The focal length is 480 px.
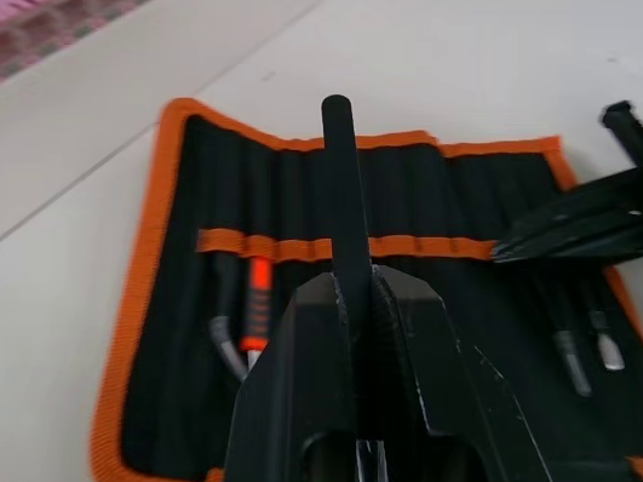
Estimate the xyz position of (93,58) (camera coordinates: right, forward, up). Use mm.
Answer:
(-143, 294, 115)

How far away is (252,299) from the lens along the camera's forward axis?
0.624 ft

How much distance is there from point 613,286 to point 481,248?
0.193 ft

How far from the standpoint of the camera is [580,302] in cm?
20.1

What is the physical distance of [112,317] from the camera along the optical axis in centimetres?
19.1

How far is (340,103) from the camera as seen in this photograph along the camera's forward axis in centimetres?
12.7

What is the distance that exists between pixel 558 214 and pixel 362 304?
0.489 ft

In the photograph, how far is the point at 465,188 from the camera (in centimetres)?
23.8

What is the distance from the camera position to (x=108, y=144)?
0.821ft

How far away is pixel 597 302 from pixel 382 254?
0.306 feet

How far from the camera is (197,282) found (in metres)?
0.19

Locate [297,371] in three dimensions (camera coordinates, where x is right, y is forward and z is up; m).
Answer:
(-0.003, 0.062, -0.017)

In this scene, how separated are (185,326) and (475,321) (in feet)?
0.37

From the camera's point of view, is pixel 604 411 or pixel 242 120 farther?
pixel 242 120

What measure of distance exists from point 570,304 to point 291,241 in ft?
0.40

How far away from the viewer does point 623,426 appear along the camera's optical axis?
173 mm

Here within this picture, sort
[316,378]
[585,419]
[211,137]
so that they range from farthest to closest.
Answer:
[211,137]
[585,419]
[316,378]

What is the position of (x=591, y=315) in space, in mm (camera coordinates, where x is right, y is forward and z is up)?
(113, 199, -31)

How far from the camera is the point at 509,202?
23.3cm

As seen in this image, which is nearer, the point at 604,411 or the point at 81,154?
the point at 604,411

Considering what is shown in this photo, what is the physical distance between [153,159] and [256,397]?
0.570ft

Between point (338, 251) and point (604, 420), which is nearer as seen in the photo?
point (338, 251)

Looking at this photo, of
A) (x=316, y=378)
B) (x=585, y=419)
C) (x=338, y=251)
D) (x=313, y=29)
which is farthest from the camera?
(x=313, y=29)
